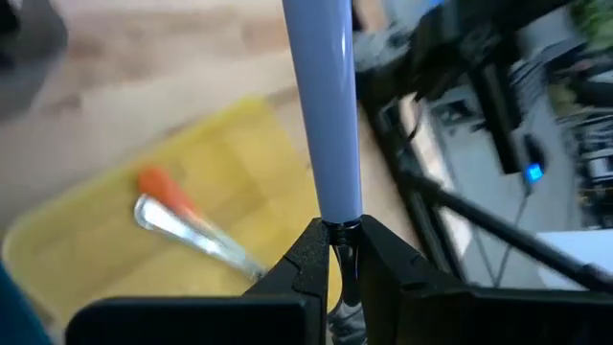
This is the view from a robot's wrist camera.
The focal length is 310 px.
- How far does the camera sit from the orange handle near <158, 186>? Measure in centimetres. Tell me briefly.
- About 24.4 cm from the camera.
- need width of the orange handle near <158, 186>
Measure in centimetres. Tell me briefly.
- 1.9 cm or so.
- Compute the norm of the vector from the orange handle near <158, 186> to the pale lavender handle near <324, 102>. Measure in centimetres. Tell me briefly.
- Looks like 21.0 cm.
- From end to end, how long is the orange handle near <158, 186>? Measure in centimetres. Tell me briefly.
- Maybe 5.0 cm.
